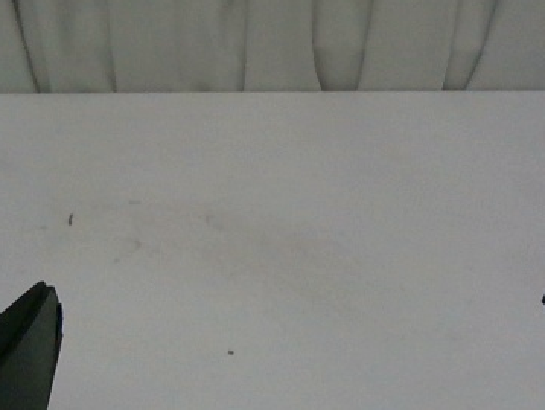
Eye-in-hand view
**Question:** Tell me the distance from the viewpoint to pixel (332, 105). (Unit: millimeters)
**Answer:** 720mm.

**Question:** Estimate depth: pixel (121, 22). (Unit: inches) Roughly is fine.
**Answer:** 23in from the camera.

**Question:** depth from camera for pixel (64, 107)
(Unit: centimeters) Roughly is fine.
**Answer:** That's 70cm.

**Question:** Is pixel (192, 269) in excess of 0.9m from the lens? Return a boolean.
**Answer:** False

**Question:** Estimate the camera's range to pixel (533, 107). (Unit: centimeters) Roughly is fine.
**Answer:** I'd estimate 74cm.

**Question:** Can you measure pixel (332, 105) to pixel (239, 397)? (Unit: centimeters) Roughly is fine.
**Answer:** Approximately 42cm.

